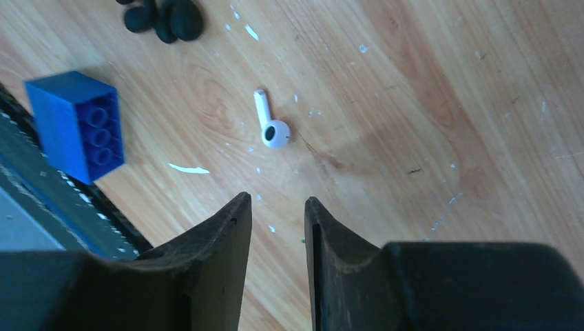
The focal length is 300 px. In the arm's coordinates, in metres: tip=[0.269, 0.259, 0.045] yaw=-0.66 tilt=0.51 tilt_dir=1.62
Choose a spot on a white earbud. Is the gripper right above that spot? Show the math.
White earbud: at (274, 127)
Where the gripper would land: (296, 171)
Offset right in the image ≈ -0.008 m
Offset up in the image ≈ 0.029 m
Image right, in the arm's axes = (cos(yaw), sin(yaw)) = (cos(-0.66), sin(-0.66)) = (0.790, -0.613)
Image up, in the arm's axes = (-sin(yaw), cos(yaw)) = (0.613, 0.790)
Move = offset right * image right + offset up * image up = -0.008 * (0.790, -0.613) + 0.029 * (0.613, 0.790) = (0.011, 0.028) m
Goal = tip + move = (0.269, 0.259) + (0.011, 0.028) = (0.280, 0.287) m
Distance to move = sqrt(0.011^2 + 0.028^2) = 0.030 m
Lined up (within 0.02 m)? 0.030 >= 0.02, so no
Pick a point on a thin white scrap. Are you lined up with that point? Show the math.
Thin white scrap: at (191, 170)
Where the gripper would land: (296, 171)
Offset right in the image ≈ -0.078 m
Offset up in the image ≈ -0.015 m
Image right, in the arm's axes = (cos(yaw), sin(yaw)) = (cos(-0.66), sin(-0.66)) = (0.790, -0.613)
Image up, in the arm's axes = (-sin(yaw), cos(yaw)) = (0.613, 0.790)
Move = offset right * image right + offset up * image up = -0.078 * (0.790, -0.613) + (-0.015) * (0.613, 0.790) = (-0.071, 0.036) m
Goal = tip + move = (0.269, 0.259) + (-0.071, 0.036) = (0.198, 0.295) m
Distance to move = sqrt((-0.071)^2 + 0.036^2) = 0.080 m
Lined up (within 0.02 m)? 0.080 >= 0.02, so no
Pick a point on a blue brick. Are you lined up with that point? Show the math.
Blue brick: at (74, 101)
Where the gripper would land: (296, 171)
Offset right in the image ≈ -0.128 m
Offset up in the image ≈ 0.038 m
Image right, in the arm's axes = (cos(yaw), sin(yaw)) = (cos(-0.66), sin(-0.66)) = (0.790, -0.613)
Image up, in the arm's axes = (-sin(yaw), cos(yaw)) = (0.613, 0.790)
Move = offset right * image right + offset up * image up = -0.128 * (0.790, -0.613) + 0.038 * (0.613, 0.790) = (-0.078, 0.108) m
Goal = tip + move = (0.269, 0.259) + (-0.078, 0.108) = (0.191, 0.367) m
Distance to move = sqrt((-0.078)^2 + 0.108^2) = 0.133 m
Lined up (within 0.02 m)? 0.133 >= 0.02, so no
